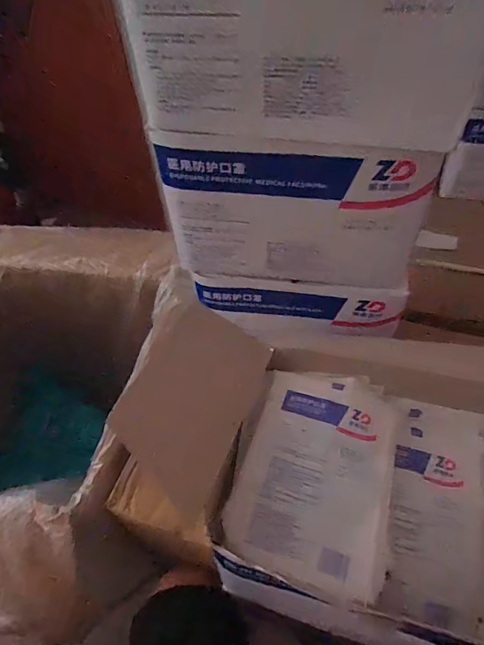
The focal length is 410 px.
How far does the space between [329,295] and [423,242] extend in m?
0.420

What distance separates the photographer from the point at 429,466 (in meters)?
0.397

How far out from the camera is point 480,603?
0.368 m

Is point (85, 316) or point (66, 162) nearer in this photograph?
point (85, 316)

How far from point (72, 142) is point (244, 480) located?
3.786 ft

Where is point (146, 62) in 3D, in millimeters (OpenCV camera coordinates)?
(-75, -204, 322)

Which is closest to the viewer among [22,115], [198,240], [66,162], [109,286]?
[198,240]

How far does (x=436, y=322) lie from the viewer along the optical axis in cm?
66.2

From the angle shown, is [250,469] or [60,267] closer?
[250,469]

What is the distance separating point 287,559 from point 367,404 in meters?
0.159

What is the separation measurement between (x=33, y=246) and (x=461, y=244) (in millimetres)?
862

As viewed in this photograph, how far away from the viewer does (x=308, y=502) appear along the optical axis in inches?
14.21

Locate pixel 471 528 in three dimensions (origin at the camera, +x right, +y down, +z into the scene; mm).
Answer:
(215, 192, 383)

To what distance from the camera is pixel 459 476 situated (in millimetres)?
395

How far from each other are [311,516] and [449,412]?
0.185m

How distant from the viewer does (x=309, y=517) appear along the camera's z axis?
35.5 centimetres

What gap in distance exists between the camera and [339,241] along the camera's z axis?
1.453ft

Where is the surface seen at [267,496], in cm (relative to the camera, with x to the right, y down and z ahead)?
(2.3, 15.6, 36.7)

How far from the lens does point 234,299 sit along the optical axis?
1.708ft

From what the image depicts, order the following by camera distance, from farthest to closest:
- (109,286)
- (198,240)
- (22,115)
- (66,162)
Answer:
(66,162) > (22,115) > (109,286) > (198,240)

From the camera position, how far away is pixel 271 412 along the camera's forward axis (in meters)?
0.403

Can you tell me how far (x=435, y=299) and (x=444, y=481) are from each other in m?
0.384

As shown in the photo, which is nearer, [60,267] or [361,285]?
[361,285]
